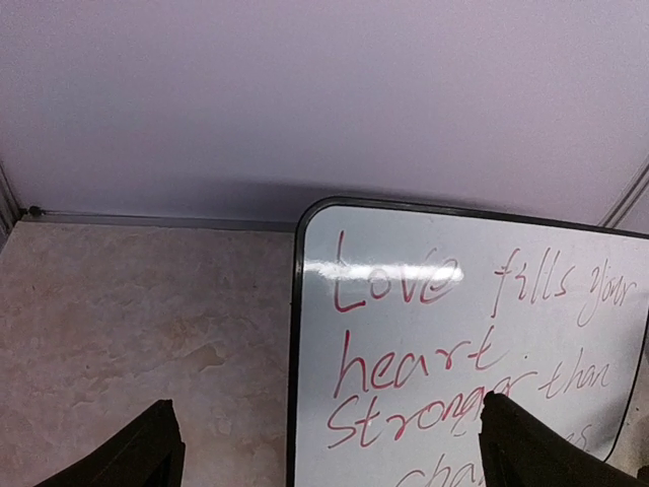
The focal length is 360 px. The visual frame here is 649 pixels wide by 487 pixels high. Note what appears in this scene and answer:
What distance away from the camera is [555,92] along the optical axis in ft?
1.384

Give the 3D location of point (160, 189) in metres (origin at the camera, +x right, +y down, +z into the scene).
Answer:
(-0.232, -0.077, 0.465)

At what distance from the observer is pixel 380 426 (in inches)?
9.05

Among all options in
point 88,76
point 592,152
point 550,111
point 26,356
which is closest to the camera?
point 26,356

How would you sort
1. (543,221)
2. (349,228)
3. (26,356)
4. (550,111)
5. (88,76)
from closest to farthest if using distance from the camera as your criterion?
(349,228), (543,221), (26,356), (88,76), (550,111)

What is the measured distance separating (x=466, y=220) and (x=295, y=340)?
0.140 meters

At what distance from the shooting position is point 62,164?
403mm

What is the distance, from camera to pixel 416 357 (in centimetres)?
23.2

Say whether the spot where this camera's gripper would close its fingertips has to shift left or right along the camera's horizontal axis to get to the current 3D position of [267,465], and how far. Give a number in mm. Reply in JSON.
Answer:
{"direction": "left", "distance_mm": 57}

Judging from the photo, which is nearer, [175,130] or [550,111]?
[175,130]

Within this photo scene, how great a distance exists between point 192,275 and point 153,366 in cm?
12.9

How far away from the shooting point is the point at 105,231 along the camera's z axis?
440 mm

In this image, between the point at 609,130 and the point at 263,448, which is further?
the point at 609,130

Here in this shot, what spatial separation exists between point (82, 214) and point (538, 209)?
0.802 meters

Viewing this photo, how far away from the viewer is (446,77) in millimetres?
401

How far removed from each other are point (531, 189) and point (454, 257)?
0.446 meters

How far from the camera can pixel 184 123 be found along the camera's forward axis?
1.315 feet

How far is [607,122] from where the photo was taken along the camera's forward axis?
0.464m

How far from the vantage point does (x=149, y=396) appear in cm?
31.4

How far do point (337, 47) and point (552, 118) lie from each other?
13.87 inches

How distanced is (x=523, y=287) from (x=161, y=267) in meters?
0.402

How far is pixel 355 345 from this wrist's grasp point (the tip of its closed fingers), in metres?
0.130

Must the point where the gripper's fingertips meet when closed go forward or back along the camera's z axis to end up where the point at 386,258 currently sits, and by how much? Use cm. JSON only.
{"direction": "forward", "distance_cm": 13.0}

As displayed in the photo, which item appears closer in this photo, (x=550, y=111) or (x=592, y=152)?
(x=550, y=111)

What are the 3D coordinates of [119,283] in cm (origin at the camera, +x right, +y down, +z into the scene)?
(-25.5, 4.9, 39.2)

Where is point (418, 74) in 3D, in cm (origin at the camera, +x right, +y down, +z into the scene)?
(11.3, -20.7, 39.4)

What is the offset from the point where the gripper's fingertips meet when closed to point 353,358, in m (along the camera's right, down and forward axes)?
(0.017, 0.023, 0.129)
